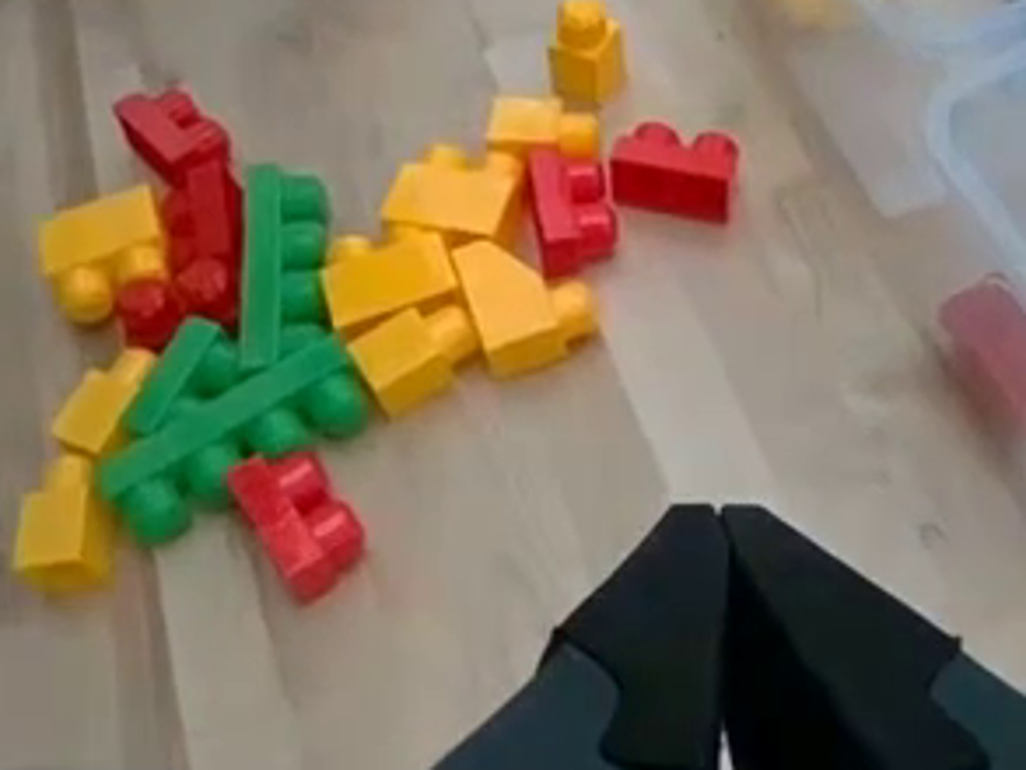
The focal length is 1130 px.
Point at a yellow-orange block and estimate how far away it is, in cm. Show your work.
Position in the image: (530, 316)
Opposite edges: (474, 316), (577, 282)
Apparent span = sqrt((577 - 474)^2 + (316 - 282)^2) = 108 px
Real span: about 5.3 cm
Depth = focal length * real span / apparent span = 1130 * 5.3 / 108 = 55.5 cm
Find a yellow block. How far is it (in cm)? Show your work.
Position in the image: (89, 425)
Opposite edges: (82, 451), (115, 359)
Apparent span = sqrt((115 - 82)^2 + (451 - 359)^2) = 98 px
Real span: about 4.8 cm
Depth = focal length * real span / apparent span = 1130 * 4.8 / 98 = 55.3 cm
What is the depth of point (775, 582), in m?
0.09
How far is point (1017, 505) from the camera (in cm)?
50.6
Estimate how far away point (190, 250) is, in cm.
58.1
